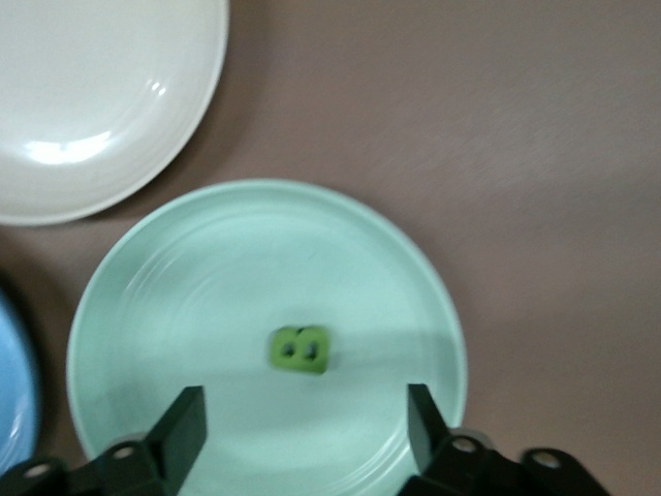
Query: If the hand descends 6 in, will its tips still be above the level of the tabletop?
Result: No
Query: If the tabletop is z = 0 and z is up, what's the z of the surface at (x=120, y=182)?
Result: Roughly 0.7 in
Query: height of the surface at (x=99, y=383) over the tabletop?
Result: Roughly 0.8 in
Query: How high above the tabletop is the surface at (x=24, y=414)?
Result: Roughly 0.8 in
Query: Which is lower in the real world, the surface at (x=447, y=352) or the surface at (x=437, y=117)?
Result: The surface at (x=437, y=117)
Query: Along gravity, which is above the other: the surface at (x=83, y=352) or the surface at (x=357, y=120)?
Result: The surface at (x=83, y=352)
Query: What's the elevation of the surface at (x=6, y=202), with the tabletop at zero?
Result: Roughly 0.6 in
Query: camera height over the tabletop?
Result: Roughly 8.7 in
